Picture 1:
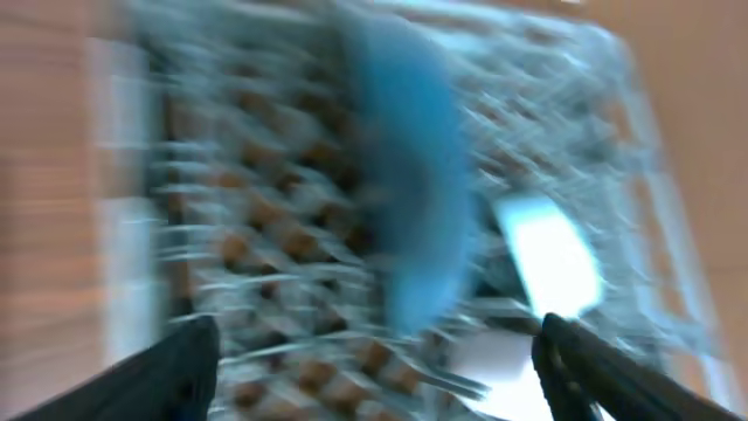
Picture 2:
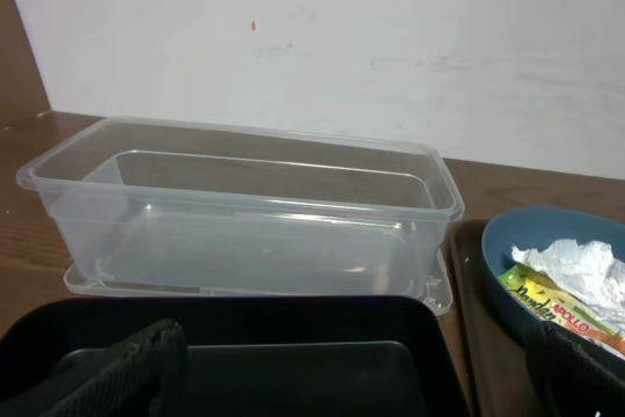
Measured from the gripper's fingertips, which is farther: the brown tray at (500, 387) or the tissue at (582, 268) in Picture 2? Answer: The tissue
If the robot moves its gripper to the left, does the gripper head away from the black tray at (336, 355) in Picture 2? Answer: No
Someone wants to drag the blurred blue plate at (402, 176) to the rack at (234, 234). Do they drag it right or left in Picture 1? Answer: Left
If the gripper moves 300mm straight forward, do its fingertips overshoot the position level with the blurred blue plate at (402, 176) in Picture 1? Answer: Yes
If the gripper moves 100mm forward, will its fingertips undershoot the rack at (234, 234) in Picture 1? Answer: Yes
